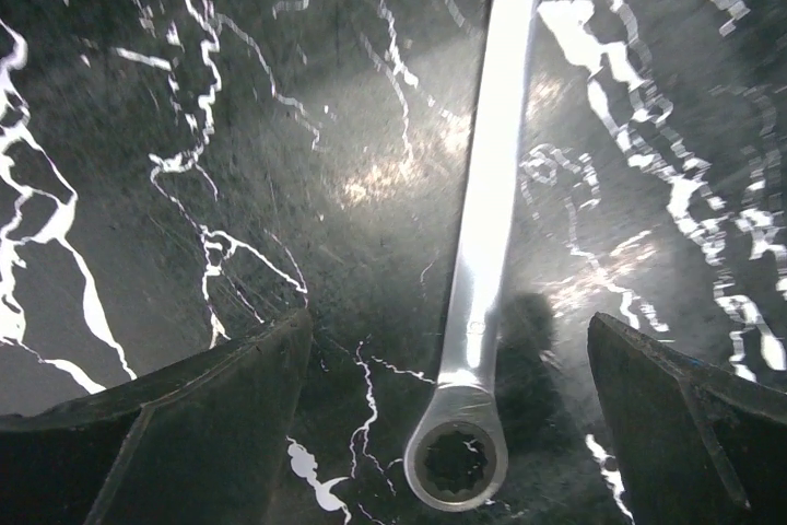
Q1. How far off are the gripper fingertips from the wrench? Measure in millimetres. Tell me briefly.
A1. approx 35 mm

